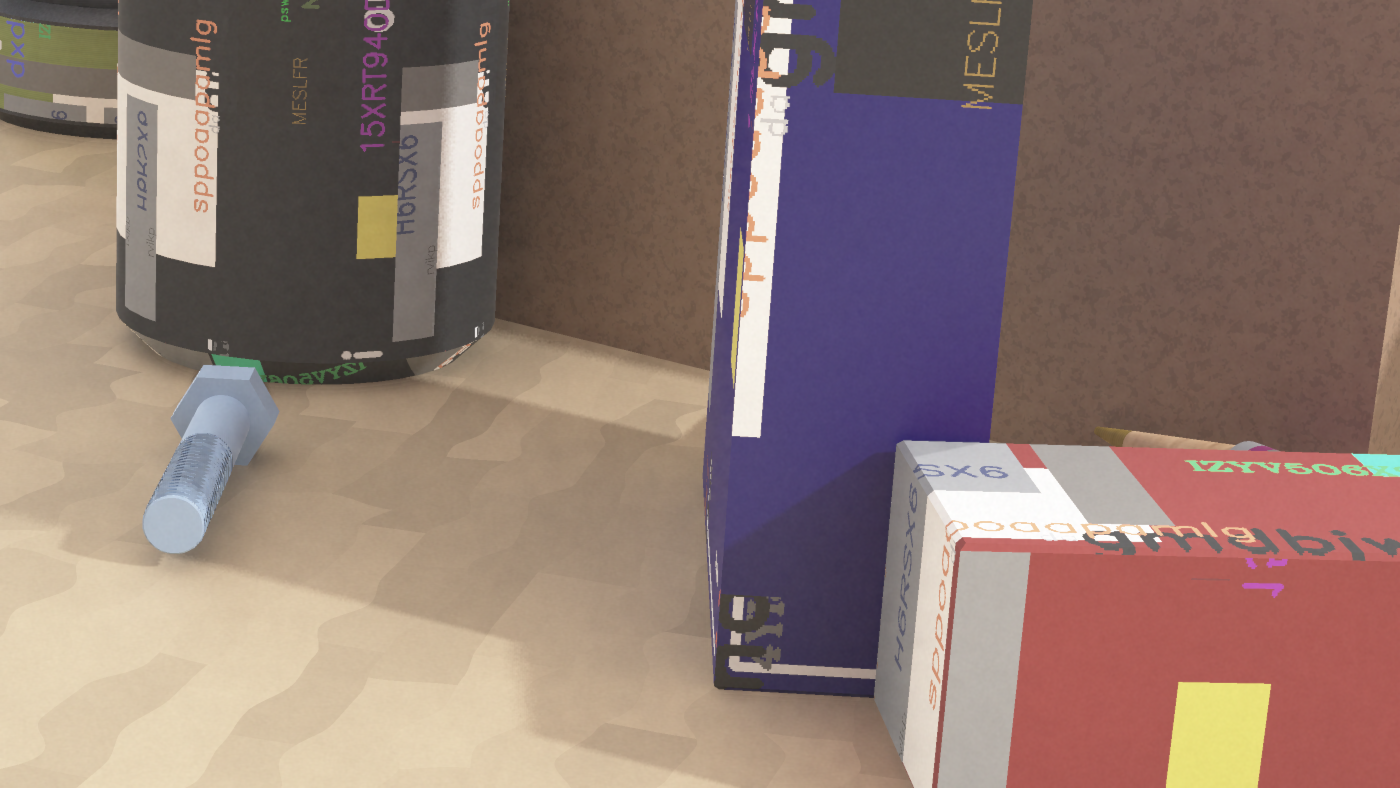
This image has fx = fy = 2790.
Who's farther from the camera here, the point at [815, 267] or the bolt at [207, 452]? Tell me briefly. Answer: The bolt at [207, 452] sits farther back.
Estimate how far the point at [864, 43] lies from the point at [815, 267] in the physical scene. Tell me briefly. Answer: approx 1.2 in
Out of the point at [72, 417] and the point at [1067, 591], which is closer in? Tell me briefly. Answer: Closer: the point at [1067, 591]
